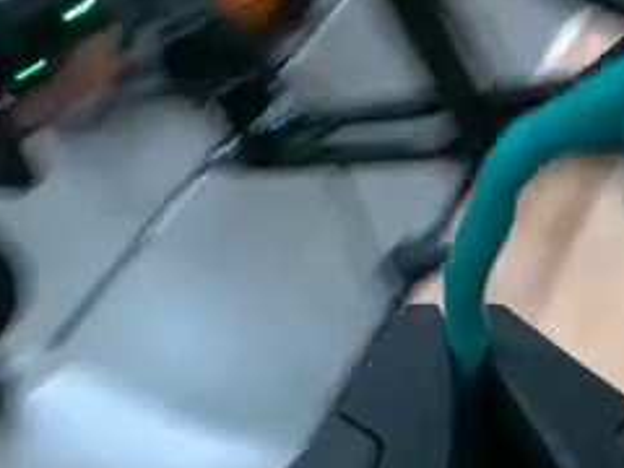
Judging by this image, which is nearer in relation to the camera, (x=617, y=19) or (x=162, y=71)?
(x=617, y=19)

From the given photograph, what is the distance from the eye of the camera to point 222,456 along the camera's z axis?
0.755 m

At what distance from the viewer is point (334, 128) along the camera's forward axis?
2.481ft

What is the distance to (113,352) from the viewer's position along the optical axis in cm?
232.5

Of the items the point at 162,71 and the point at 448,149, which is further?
the point at 162,71

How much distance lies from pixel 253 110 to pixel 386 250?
0.749 feet

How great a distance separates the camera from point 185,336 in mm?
2208

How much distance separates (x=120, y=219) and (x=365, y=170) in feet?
7.595

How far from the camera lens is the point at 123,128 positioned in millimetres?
3552

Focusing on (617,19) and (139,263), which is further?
(139,263)

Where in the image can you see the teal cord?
(456, 274)

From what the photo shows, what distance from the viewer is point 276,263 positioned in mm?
2229

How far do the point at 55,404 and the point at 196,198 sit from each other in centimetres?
192.7

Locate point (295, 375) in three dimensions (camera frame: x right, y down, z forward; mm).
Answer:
(-35, 311, 1872)

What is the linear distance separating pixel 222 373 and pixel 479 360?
1.962 meters

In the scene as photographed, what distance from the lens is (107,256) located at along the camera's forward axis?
9.073 feet

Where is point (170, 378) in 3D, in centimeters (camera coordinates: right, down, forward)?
(-34.6, 35.4, 211.1)

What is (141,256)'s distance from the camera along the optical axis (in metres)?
2.670
